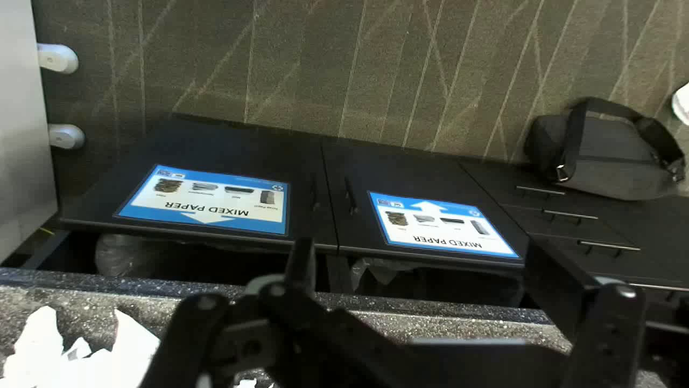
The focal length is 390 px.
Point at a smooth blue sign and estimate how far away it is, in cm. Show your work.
Location: (180, 205)
Endpoints: (136, 190), (287, 209)
Apparent size = √((287 − 136)² + (209 − 190)²) = 152 px
Actual size ≈ 28.6 cm
Distance = focal length × actual size ÷ apparent size = 390 × 28.6 ÷ 152 = 73.4 cm
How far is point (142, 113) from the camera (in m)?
1.244
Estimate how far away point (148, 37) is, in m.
1.154
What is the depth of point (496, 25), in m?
1.241
